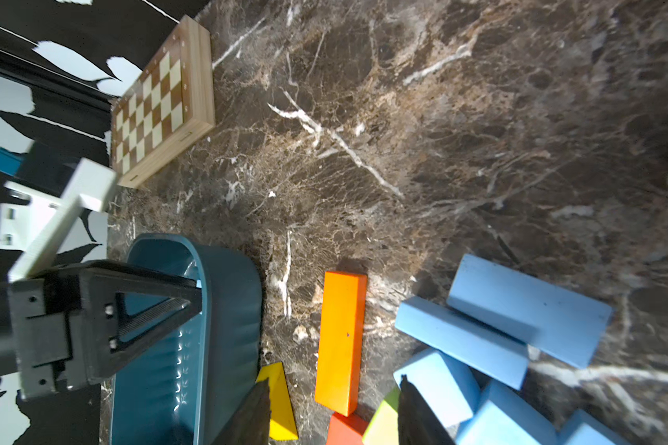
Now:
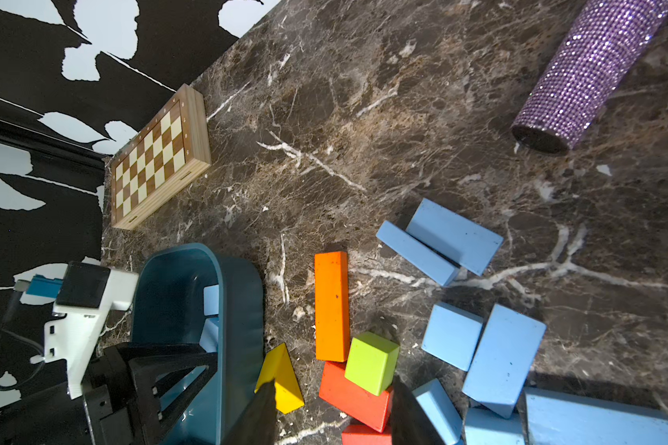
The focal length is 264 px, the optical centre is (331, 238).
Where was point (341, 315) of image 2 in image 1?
[351, 359]
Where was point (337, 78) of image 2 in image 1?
[381, 21]
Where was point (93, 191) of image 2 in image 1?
[101, 137]
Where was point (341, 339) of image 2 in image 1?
[348, 388]
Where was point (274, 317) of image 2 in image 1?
[272, 329]
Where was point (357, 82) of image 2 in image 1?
[410, 30]
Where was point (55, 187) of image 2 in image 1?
[60, 130]
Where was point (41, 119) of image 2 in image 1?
[37, 49]
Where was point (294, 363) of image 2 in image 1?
[290, 389]
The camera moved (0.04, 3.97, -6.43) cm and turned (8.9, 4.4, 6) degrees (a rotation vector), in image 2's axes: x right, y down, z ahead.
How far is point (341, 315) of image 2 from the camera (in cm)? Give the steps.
In image 1: (351, 359)
Lens distortion: small, but non-square pixels can throw off triangulation
Depth by eye: about 23.0 cm
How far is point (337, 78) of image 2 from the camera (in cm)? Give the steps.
In image 1: (381, 21)
Lens distortion: small, but non-square pixels can throw off triangulation
Depth by eye: about 28.3 cm
